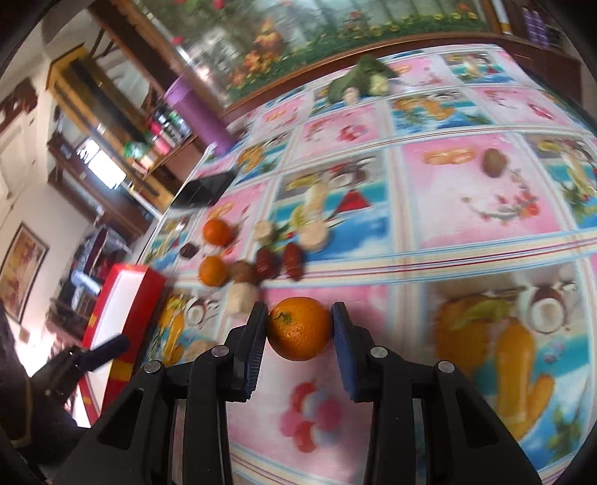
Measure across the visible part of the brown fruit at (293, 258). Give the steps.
True span ≈ 2.9 cm
Endpoints: (293, 242), (293, 279)
Span in pixels = 279 - 242 = 37 px
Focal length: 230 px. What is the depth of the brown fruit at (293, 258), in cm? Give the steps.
Distance from the camera = focal length · true span / span in pixels = 230 · 2.9 / 37 = 18.0 cm
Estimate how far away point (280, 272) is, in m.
0.188
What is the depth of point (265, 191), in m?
0.278
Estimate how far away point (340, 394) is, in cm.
11.1
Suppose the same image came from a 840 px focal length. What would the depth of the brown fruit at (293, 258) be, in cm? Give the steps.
Distance from the camera = focal length · true span / span in pixels = 840 · 2.9 / 37 = 65.8 cm
